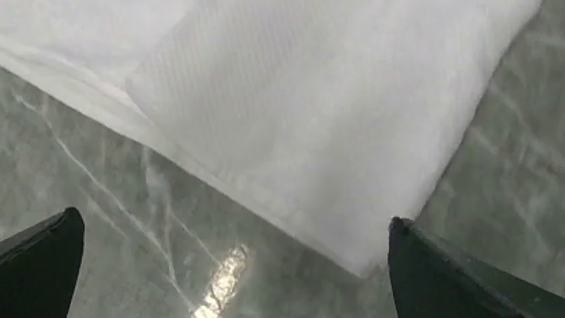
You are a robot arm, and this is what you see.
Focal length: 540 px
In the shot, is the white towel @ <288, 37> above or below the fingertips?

Above.

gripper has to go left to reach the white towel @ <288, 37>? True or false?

False

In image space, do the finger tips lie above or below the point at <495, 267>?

Above.

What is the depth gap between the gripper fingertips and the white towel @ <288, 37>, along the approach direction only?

About 7.4 in.

